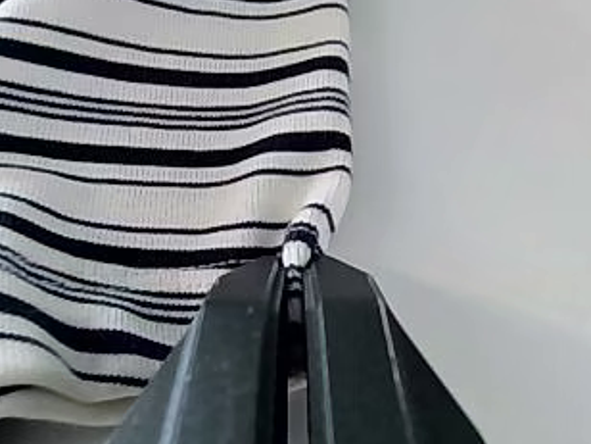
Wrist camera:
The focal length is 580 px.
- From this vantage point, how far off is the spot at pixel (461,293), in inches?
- 4.5 inches
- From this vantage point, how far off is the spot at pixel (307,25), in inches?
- 5.4 inches
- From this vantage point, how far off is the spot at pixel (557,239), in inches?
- 4.7 inches
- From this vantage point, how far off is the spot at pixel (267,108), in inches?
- 4.9 inches
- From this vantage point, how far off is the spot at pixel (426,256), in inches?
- 4.6 inches
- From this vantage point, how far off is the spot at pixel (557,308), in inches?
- 4.5 inches
